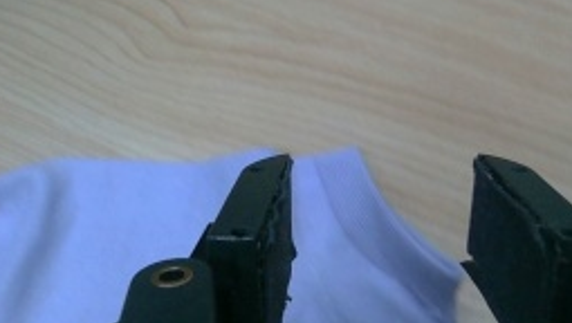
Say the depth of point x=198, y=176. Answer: about 187 millimeters
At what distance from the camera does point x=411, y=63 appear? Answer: about 206 millimeters
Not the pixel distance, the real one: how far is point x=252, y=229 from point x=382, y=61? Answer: about 153 millimeters
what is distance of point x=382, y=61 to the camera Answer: about 210 millimeters
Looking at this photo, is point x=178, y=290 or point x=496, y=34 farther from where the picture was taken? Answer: point x=496, y=34
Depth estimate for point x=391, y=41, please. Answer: about 216 millimeters
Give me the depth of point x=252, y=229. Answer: about 75 millimeters
